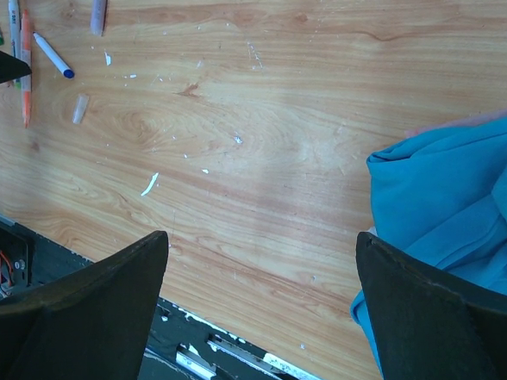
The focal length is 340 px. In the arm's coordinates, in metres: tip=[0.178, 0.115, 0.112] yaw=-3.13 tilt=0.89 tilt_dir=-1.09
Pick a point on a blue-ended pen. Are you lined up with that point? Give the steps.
Blue-ended pen: at (62, 66)
Going straight down, the gripper lands at: (326, 208)
Gap right in the image ≈ -0.300 m
Gap up in the image ≈ 0.136 m
Image right, in the arm's axes = (cos(yaw), sin(yaw)) = (cos(-3.13), sin(-3.13)) = (-1.000, -0.012)
Image up, in the arm's axes = (-sin(yaw), cos(yaw)) = (0.012, -1.000)
Move = gap right × image right + gap up × image up = -0.300 × (-1.000, -0.012) + 0.136 × (0.012, -1.000) = (0.302, -0.132) m
Target = tip + move = (0.178, 0.115) + (0.302, -0.132) = (0.480, -0.017) m
Length of the move = √(0.302² + (-0.132)²) = 0.330 m
Lined up (within 0.02 m)? 0.330 ≥ 0.02, so no
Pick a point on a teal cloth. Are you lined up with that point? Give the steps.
Teal cloth: at (457, 191)
Going straight down, the gripper lands at: (326, 208)
Gap right in the image ≈ 0.081 m
Gap up in the image ≈ 0.019 m
Image right, in the arm's axes = (cos(yaw), sin(yaw)) = (cos(-3.13), sin(-3.13)) = (-1.000, -0.012)
Image up, in the arm's axes = (-sin(yaw), cos(yaw)) = (0.012, -1.000)
Move = gap right × image right + gap up × image up = 0.081 × (-1.000, -0.012) + 0.019 × (0.012, -1.000) = (-0.081, -0.020) m
Target = tip + move = (0.178, 0.115) + (-0.081, -0.020) = (0.097, 0.095) m
Length of the move = √((-0.081)² + (-0.020)²) = 0.083 m
Lined up (within 0.02 m)? 0.083 ≥ 0.02, so no
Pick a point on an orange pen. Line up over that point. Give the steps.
Orange pen: at (26, 28)
Going straight down, the gripper lands at: (326, 208)
Gap right in the image ≈ -0.380 m
Gap up in the image ≈ 0.193 m
Image right, in the arm's axes = (cos(yaw), sin(yaw)) = (cos(-3.13), sin(-3.13)) = (-1.000, -0.012)
Image up, in the arm's axes = (-sin(yaw), cos(yaw)) = (0.012, -1.000)
Move = gap right × image right + gap up × image up = -0.380 × (-1.000, -0.012) + 0.193 × (0.012, -1.000) = (0.382, -0.188) m
Target = tip + move = (0.178, 0.115) + (0.382, -0.188) = (0.560, -0.073) m
Length of the move = √(0.382² + (-0.188)²) = 0.426 m
Lined up already (within 0.02 m)? 0.426 ≥ 0.02, so no
